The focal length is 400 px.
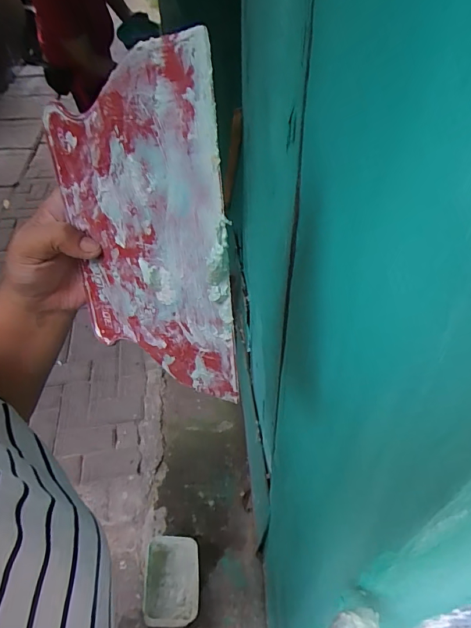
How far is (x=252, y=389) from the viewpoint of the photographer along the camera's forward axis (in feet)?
4.292

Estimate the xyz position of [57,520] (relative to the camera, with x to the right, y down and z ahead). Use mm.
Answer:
(-131, 152, 296)

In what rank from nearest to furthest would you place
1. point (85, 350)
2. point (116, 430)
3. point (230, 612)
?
point (230, 612) → point (116, 430) → point (85, 350)

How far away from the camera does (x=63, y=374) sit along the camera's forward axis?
5.842ft

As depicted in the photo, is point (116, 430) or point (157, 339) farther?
point (116, 430)

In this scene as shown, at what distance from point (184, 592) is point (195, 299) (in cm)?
118.2

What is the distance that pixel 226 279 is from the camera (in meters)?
0.244

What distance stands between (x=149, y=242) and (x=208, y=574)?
1237 millimetres

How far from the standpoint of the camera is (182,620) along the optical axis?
1.059 m

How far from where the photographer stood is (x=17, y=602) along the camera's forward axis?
24.6cm

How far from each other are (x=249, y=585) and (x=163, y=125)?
1300 millimetres

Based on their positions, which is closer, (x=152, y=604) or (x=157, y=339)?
(x=157, y=339)

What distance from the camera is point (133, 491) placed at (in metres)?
1.389

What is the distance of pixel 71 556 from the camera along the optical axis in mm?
291

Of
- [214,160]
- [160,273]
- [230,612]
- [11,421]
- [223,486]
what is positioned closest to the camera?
[214,160]

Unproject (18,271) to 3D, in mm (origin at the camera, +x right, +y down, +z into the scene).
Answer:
(-163, -32, 303)

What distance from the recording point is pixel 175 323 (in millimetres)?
286

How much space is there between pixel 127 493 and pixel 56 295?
1247 mm

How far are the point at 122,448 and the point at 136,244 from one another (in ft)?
4.512

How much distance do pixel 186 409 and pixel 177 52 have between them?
152.4 cm

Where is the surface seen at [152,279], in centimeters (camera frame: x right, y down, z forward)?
(-5.7, -2.4, 27.5)

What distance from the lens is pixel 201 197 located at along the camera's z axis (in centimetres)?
23.6

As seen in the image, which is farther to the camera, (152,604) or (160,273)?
(152,604)
